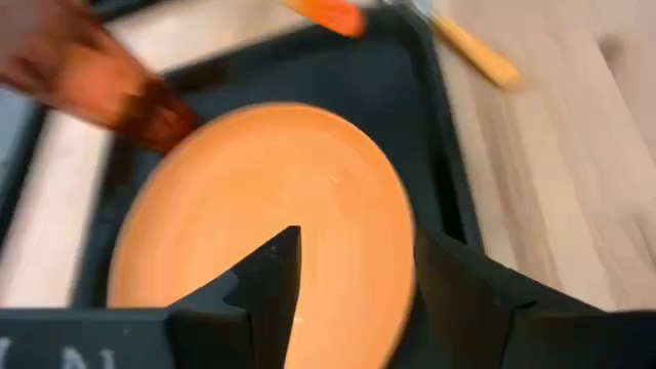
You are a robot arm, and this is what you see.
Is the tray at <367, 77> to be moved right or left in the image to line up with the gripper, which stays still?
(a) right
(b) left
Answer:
b
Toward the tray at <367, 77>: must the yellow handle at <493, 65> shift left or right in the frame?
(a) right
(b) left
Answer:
b
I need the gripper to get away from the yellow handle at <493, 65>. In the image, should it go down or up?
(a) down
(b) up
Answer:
a
